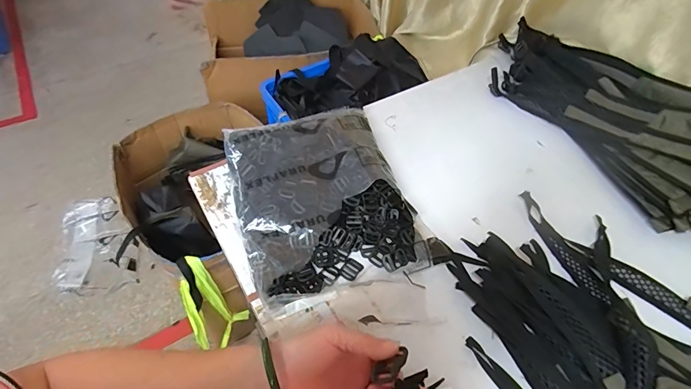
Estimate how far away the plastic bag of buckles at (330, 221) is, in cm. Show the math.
Opposite edges: (321, 112), (362, 323)
Actual span ≈ 34.0 cm
Apparent span = √((362 − 321)² + (323 − 112)²) = 215 px
Focal length ≈ 380 px
Distance = focal length × actual span / apparent span = 380 × 34.0 / 215 = 60.1 cm
